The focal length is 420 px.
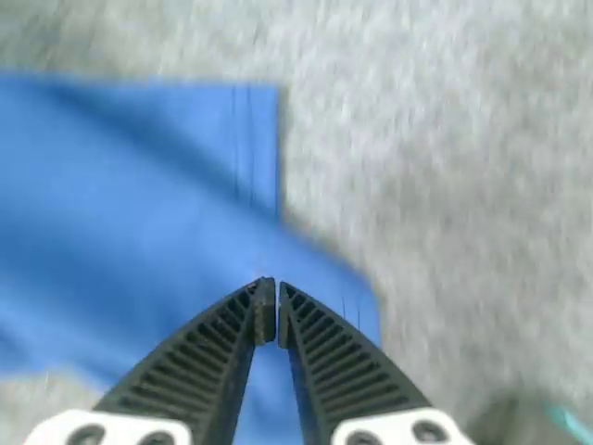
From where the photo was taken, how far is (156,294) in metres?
0.203

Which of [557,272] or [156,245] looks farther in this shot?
[557,272]

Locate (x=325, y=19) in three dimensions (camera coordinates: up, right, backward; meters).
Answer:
(0.093, 0.009, -0.190)

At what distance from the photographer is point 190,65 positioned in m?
0.189

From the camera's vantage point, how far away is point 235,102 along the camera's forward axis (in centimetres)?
19.4

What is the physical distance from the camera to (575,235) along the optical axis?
8.87 inches

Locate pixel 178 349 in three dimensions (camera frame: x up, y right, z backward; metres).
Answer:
(-0.029, -0.029, -0.097)

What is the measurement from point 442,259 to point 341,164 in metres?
0.074

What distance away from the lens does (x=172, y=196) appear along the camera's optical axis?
0.196 m

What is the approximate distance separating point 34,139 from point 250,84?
9.7cm

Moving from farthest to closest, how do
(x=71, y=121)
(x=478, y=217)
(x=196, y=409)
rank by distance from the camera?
1. (x=478, y=217)
2. (x=71, y=121)
3. (x=196, y=409)

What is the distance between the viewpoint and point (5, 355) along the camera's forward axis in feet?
0.665

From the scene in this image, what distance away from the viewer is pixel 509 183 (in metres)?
0.216

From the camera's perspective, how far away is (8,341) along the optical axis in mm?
200

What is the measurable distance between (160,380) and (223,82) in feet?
0.469

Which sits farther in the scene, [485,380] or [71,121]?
[485,380]

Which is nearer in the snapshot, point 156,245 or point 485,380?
point 156,245

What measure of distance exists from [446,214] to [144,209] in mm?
149

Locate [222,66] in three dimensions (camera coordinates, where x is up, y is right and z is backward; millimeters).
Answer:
(71, -38, -190)

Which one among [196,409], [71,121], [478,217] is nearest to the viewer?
[196,409]

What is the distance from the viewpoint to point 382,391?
87 mm

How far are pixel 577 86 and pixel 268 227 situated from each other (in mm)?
170

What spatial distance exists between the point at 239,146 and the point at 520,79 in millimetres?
141
